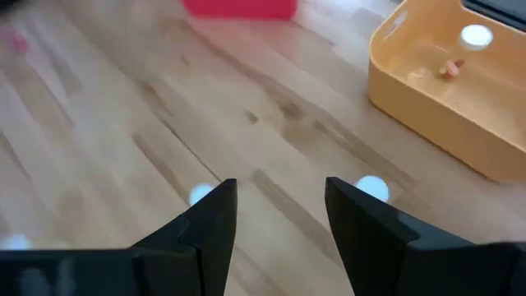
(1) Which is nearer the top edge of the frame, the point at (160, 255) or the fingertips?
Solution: The fingertips.
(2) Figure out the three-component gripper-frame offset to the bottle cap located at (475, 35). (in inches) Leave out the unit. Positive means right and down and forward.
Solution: [7.6, -2.6, 7.1]
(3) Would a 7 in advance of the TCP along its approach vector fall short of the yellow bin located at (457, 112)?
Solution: No.
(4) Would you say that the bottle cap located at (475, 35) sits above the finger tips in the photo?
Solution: Yes.
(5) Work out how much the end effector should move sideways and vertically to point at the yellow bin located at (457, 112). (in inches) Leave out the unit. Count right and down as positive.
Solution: [5.8, -0.3]
